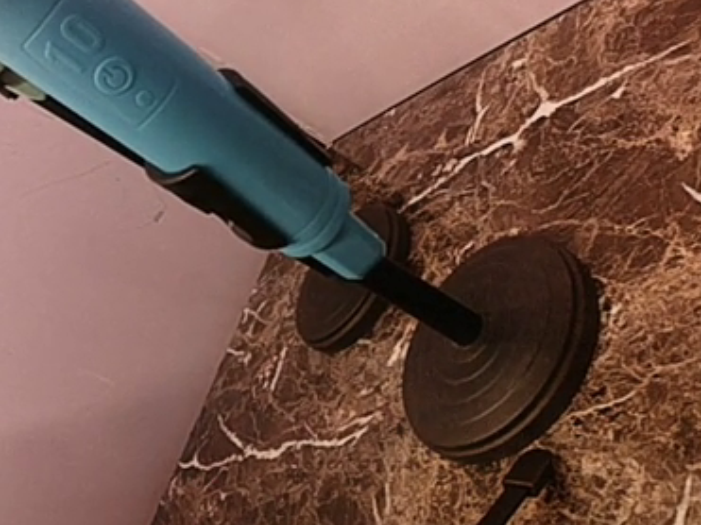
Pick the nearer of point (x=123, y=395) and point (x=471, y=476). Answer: point (x=471, y=476)
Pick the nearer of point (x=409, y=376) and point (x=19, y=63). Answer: point (x=19, y=63)
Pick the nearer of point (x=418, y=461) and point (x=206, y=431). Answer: point (x=418, y=461)
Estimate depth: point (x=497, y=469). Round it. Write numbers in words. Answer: twenty-seven centimetres
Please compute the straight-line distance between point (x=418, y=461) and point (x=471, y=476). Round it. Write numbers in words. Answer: four centimetres
